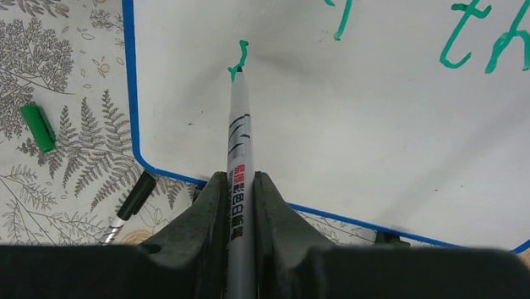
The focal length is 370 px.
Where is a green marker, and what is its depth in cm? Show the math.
Pixel: (34, 114)
Edge pixels: (28, 104), (51, 150)
Size in the image = √((51 - 28)² + (150 - 104)²) = 51 px
Physical size ≈ 4.2 cm
Depth = focal length × physical size / size in the image = 370 × 4.2 / 51 = 30.5 cm
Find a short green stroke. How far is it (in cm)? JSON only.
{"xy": [237, 66], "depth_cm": 20.4}
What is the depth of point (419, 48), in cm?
17.7
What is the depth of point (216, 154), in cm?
25.8
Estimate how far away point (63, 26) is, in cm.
31.5
